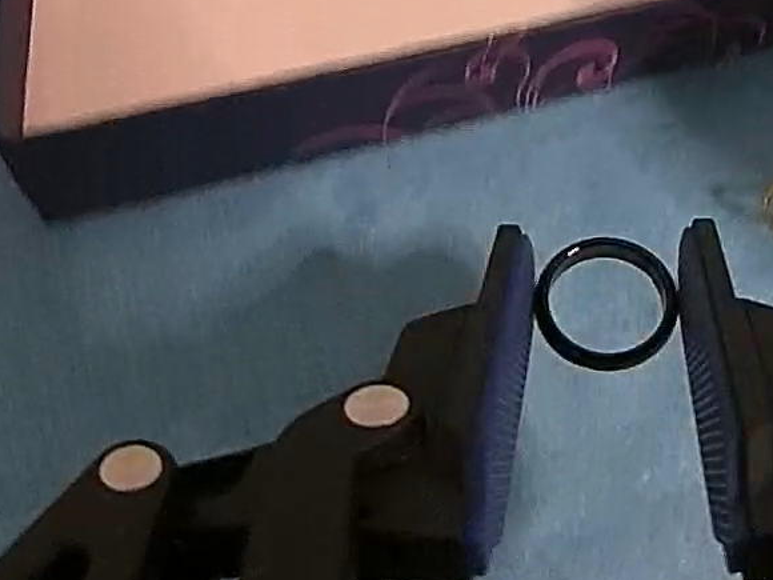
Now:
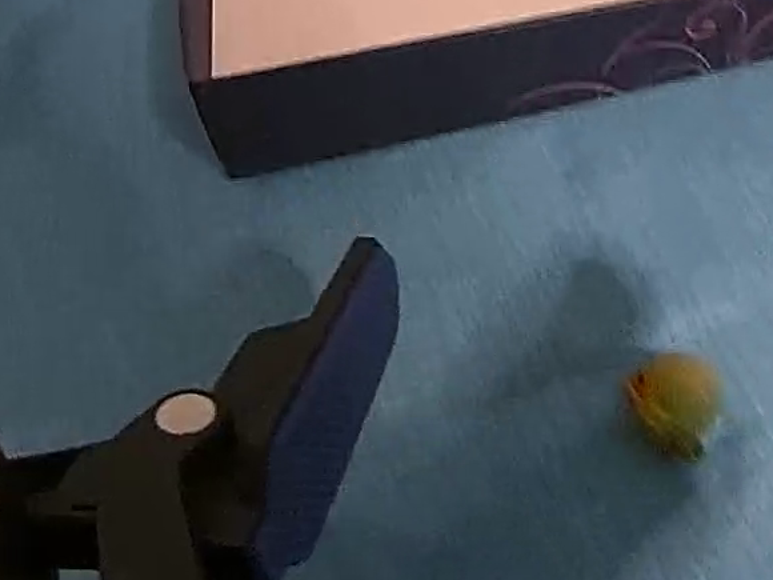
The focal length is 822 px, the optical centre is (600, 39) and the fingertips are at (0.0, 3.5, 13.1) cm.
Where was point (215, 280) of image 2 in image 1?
[28, 322]
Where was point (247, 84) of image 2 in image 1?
[51, 138]
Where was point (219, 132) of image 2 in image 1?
[29, 181]
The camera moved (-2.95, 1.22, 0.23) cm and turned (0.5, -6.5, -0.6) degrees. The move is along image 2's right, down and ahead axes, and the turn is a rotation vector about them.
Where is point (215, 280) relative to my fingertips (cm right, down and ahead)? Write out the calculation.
Same point in image 1: (28, 322)
Lens distortion: too large to triangulate
Depth ≈ 15.1 cm
Right of the camera ≈ -8.0 cm
Down from the camera ≈ 5.0 cm
From the fingertips = (right, down, depth) - fingertips = (-8.0, 5.0, 15.1) - (0.0, 3.5, 13.1) = (-8.0, 1.5, 2.0) cm
If I closed now, would that point be between the fingertips? no
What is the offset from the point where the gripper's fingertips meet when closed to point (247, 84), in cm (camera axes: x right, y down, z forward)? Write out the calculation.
Same point in image 1: (51, 138)
Lens distortion: too large to triangulate
Depth ≈ 15.3 cm
Right of the camera ≈ -7.1 cm
Down from the camera ≈ 0.9 cm
From the fingertips = (right, down, depth) - fingertips = (-7.1, 0.9, 15.3) - (0.0, 3.5, 13.1) = (-7.1, -2.6, 2.2) cm
If I closed now, would that point be between the fingertips? no
